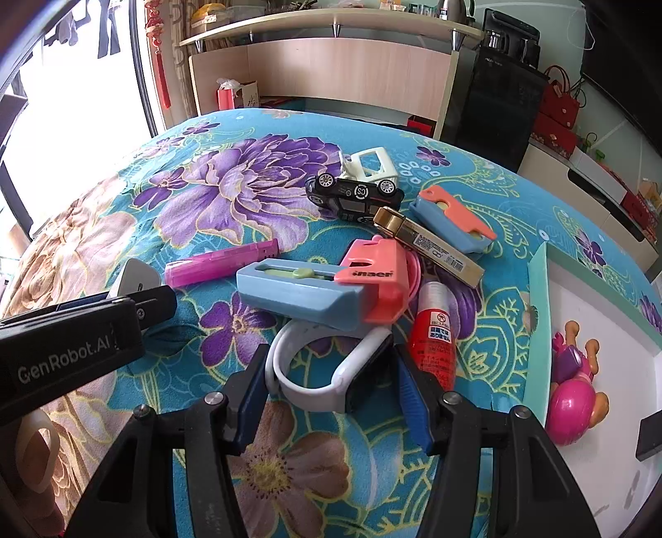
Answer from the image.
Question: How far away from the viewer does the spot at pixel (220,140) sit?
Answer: Around 29.3 cm

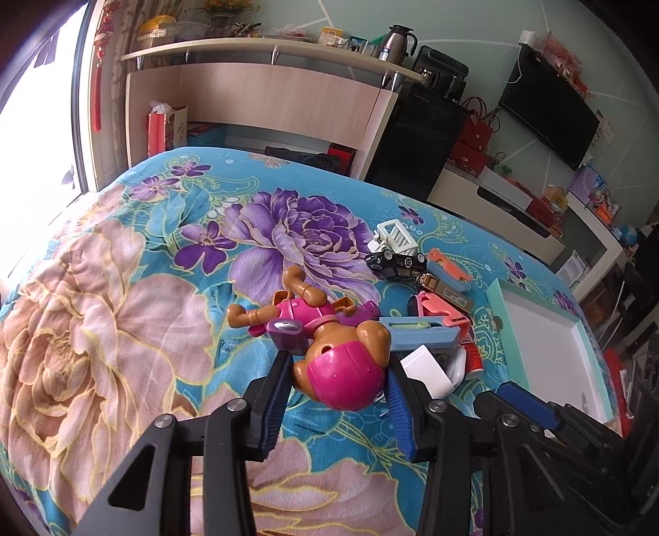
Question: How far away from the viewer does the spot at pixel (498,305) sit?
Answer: Around 28.9 cm

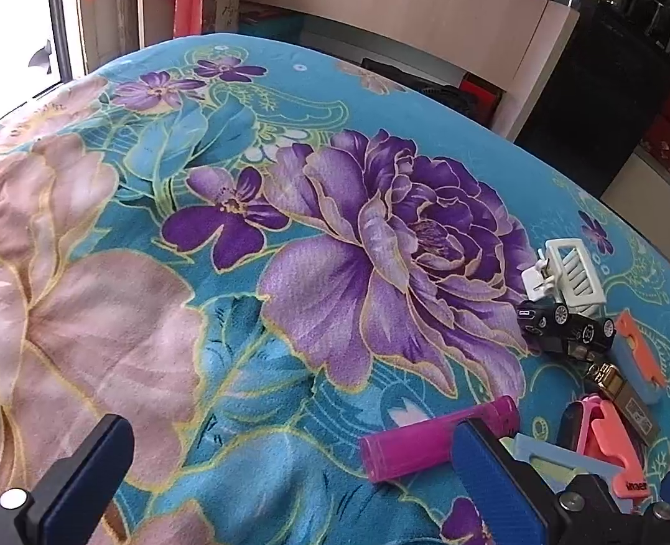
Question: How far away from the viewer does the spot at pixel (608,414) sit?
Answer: Around 16.4 cm

